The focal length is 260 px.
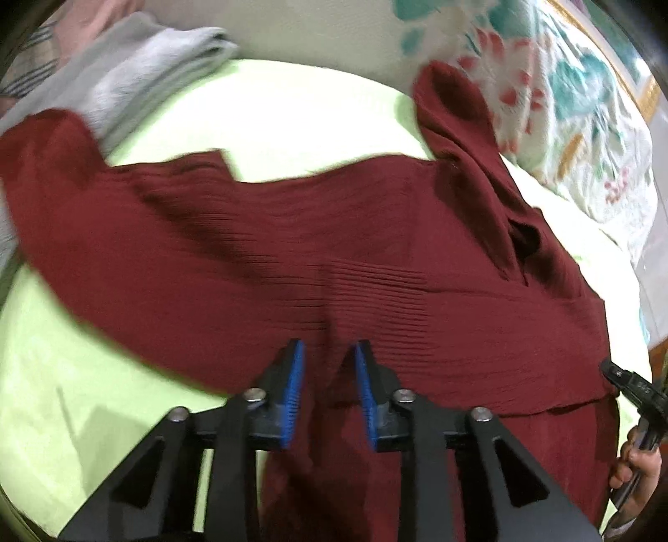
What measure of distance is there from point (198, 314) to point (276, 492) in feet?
0.346

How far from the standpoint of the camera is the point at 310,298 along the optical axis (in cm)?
14.8

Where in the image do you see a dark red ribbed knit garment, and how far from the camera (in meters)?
(292,259), 0.154 meters

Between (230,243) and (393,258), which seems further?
(393,258)

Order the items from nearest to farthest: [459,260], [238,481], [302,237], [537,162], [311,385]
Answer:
[238,481]
[311,385]
[302,237]
[459,260]
[537,162]

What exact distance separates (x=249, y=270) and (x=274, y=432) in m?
0.101

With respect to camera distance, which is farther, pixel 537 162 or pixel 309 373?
pixel 537 162

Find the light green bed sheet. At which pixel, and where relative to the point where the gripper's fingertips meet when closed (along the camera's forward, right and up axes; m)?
(292,113), offset (0.096, -0.038, 0.207)

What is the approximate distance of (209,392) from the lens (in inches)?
4.60

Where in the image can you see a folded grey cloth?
(138, 63)

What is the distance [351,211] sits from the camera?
0.595 ft

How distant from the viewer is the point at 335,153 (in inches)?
8.55

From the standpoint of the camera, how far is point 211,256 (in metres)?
0.144

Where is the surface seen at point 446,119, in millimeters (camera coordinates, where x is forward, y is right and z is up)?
(261, 149, 205)

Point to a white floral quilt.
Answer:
(564, 104)

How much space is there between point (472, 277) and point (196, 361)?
0.209 meters

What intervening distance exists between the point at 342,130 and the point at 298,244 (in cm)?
15.1

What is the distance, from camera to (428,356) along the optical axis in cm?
15.3

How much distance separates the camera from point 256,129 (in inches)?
8.13

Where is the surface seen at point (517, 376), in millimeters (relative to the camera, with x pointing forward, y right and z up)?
(164, 158, -82)

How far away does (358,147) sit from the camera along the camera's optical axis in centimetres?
22.9
